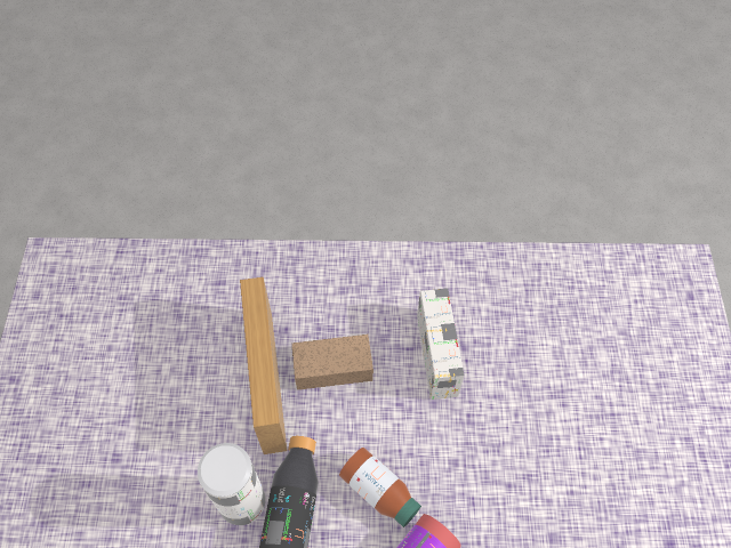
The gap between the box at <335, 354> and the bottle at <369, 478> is 9 centimeters.
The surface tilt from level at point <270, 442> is 90°.
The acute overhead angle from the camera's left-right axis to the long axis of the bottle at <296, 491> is 82°.
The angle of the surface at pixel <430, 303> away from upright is 89°.
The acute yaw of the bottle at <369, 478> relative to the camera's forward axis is 48°.
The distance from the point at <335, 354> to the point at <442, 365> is 13 centimeters.
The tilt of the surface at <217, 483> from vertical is 89°.
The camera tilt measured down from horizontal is 60°.
